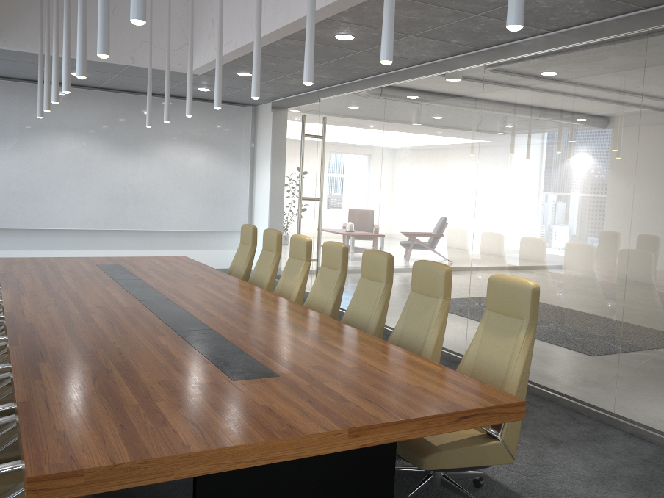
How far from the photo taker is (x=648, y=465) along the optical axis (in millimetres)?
4782

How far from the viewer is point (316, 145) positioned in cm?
1064

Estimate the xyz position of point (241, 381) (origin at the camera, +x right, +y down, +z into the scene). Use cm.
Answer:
(-48, 70, 343)

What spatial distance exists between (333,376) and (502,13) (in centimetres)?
370

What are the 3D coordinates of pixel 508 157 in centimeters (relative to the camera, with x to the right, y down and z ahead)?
(183, -95, 670)

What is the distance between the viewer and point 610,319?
560cm

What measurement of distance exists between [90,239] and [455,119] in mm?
7494

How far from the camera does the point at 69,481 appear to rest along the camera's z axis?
7.58ft

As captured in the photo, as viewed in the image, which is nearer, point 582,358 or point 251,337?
point 251,337

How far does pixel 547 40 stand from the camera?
619 centimetres

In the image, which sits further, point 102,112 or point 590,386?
point 102,112

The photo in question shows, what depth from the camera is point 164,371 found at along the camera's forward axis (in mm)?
3556

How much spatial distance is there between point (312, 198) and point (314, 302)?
178 inches

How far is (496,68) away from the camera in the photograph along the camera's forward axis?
6857 mm

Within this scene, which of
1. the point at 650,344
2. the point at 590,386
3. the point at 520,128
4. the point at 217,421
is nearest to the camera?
the point at 217,421

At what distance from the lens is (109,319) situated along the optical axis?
4.78m

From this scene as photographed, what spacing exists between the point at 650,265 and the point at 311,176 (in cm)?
645

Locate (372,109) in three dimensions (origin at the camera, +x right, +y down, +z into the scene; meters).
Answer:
(0.57, -1.95, 9.09)

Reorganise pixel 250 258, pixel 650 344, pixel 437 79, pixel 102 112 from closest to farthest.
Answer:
pixel 650 344
pixel 437 79
pixel 250 258
pixel 102 112

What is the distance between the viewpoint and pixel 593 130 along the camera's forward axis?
5.76 meters

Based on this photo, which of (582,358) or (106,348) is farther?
(582,358)

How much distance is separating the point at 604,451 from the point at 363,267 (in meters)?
2.45

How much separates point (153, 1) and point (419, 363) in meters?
7.16
